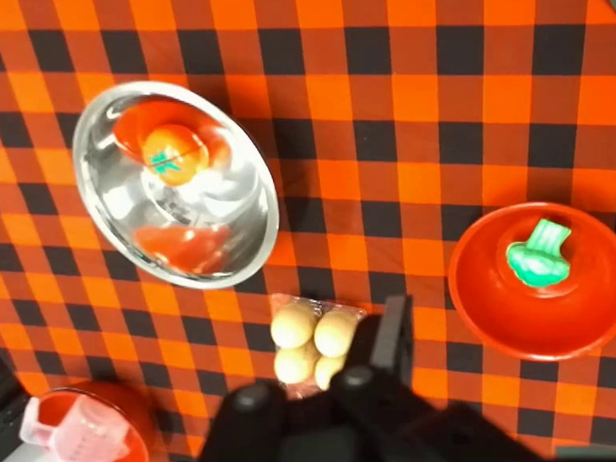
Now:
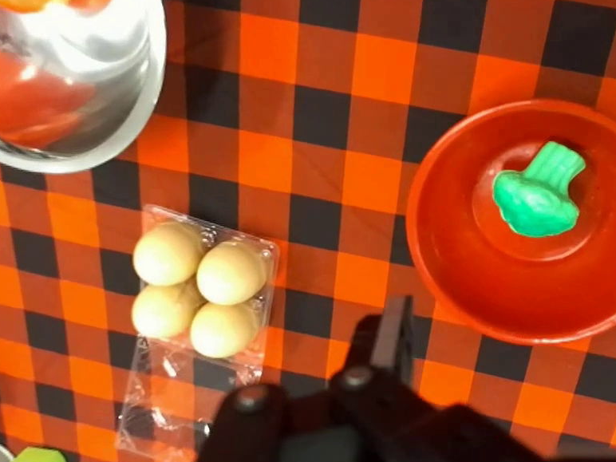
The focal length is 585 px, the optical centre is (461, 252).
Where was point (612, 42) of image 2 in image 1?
[574, 145]
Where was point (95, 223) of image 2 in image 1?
[238, 308]
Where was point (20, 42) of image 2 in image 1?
[182, 206]
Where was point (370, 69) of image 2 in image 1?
[410, 183]
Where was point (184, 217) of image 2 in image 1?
[298, 298]
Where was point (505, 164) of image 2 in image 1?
[514, 238]
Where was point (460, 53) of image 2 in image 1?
[470, 166]
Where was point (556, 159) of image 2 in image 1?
[547, 232]
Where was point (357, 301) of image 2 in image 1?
[427, 338]
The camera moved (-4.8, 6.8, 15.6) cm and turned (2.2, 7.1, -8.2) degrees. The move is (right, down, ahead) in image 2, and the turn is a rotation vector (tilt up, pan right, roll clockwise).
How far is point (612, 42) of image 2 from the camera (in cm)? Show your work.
Match in image 1: (574, 145)
Lens distortion: small
With the camera's turn undone = (574, 145) rotated by (-2.2, -7.1, 8.2) degrees = (512, 181)
Parallax in y = 181 - 42 = 139 px
Pixels from centre = 181 - 252 = -71 px
Depth = (focal length × move down - pixels from centre × move ahead) / parallax = (585 × 6.8 - (-71) × 15.6) / 139 = (3978 - (-1107.6)) / 139 = 5085.6 / 139 = 36.6 cm
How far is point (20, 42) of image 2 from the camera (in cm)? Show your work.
Match in image 1: (182, 206)
Lens distortion: small
With the camera's turn undone = (182, 206) rotated by (-2.2, -7.1, 8.2) degrees = (97, 179)
Parallax in y = 179 - 42 = 137 px
Pixels from centre = 179 - 252 = -73 px
Depth = (focal length × move down - pixels from centre × move ahead) / parallax = (585 × 6.8 - (-73) × 15.6) / 137 = (3978 - (-1138.8)) / 137 = 5116.8 / 137 = 37.3 cm
